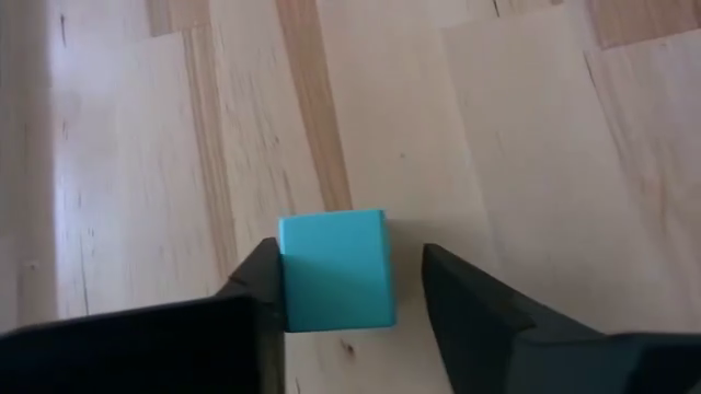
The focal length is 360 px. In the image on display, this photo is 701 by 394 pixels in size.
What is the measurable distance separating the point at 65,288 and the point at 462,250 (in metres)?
0.14

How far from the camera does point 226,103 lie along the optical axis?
0.13 metres

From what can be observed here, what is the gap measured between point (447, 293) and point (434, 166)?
0.153 feet

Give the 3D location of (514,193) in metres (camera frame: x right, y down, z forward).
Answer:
(0.052, -0.002, 0.113)

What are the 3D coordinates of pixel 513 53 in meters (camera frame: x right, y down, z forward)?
(0.055, -0.051, 0.121)

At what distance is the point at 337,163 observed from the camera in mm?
122

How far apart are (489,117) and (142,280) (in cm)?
13.2

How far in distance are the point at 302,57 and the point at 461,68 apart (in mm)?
57

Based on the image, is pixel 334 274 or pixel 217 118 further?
pixel 217 118

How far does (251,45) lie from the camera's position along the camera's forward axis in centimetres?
13.4

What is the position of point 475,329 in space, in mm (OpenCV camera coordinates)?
(25, 27, 72)

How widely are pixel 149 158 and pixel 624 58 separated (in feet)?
0.56

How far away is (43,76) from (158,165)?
0.222ft

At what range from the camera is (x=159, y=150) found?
0.13 m

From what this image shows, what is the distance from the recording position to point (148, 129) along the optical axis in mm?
133

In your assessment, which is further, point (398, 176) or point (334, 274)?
point (398, 176)

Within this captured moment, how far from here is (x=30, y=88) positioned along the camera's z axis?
0.14 m

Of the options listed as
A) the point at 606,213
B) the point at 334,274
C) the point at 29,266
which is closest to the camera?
the point at 334,274

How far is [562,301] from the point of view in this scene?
0.348 ft

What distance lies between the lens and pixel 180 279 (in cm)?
12.2

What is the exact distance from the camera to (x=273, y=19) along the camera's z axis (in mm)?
134

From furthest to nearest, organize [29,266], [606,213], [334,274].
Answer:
[29,266] > [606,213] > [334,274]
